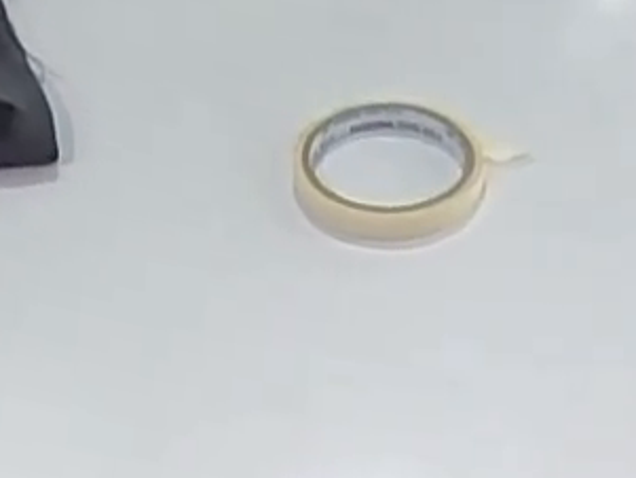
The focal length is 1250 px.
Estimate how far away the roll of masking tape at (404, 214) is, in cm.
59.5
